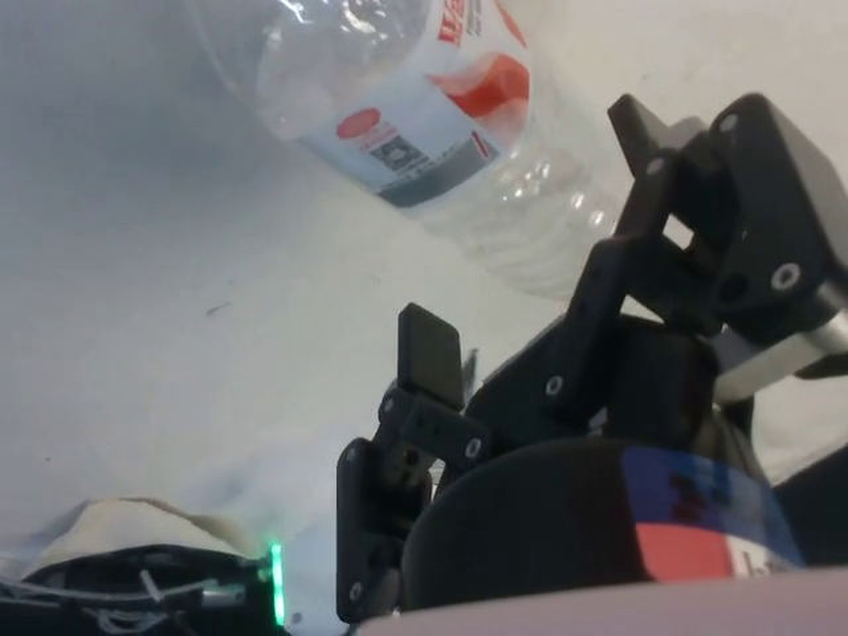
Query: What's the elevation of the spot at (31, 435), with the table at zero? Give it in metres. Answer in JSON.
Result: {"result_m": 0.000}
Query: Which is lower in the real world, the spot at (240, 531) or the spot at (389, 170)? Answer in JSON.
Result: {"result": "spot at (240, 531)"}
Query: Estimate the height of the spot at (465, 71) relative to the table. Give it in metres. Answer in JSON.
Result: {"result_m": 0.056}
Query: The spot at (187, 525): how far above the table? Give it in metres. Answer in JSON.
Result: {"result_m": 0.018}
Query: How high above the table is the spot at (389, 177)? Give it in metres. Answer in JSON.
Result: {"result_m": 0.061}
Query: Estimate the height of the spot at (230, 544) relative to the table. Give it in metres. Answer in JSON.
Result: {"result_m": 0.036}
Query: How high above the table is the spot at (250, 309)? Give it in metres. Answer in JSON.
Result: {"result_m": 0.000}
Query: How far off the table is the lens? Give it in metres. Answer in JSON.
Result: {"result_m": 0.213}
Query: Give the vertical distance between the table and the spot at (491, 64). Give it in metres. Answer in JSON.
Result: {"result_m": 0.049}
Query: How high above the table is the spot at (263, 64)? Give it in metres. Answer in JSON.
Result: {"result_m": 0.054}
